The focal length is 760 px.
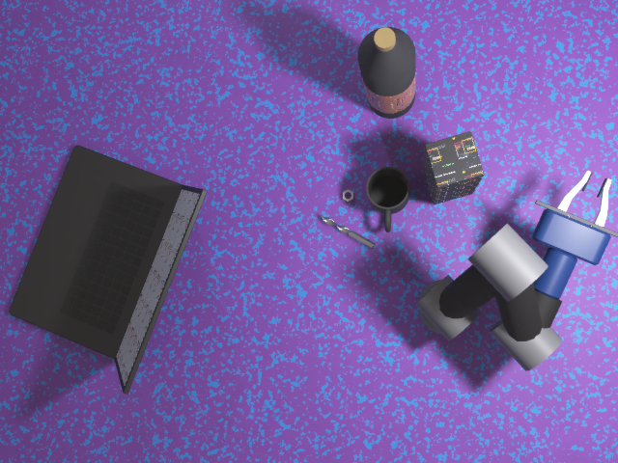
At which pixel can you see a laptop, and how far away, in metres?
(107, 257), 1.414 metres

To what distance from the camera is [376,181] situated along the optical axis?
1367 millimetres

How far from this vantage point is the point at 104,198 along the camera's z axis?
1.426 metres

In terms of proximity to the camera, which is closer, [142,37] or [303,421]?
[303,421]

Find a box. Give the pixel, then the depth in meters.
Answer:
(452, 167), 1.137 meters

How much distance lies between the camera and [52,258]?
56.30 inches

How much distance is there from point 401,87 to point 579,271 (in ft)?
1.490

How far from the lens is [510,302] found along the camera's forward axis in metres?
1.061

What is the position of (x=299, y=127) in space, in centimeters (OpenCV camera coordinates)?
(-1.7, -19.1, 139.8)

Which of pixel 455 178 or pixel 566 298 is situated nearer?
pixel 455 178

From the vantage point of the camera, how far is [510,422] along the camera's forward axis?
1.305 meters

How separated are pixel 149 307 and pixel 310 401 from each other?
335 millimetres

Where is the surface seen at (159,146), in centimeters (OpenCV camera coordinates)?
(-28.1, -16.1, 143.2)

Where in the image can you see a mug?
[388, 192]

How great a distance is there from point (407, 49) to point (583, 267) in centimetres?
50.2

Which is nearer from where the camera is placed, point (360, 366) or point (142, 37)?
point (360, 366)

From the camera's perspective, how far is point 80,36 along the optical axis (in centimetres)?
147.2

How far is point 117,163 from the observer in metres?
1.428

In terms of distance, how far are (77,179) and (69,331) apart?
285mm

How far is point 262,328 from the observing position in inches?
54.21

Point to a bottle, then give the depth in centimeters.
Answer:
(388, 71), 112.6 centimeters
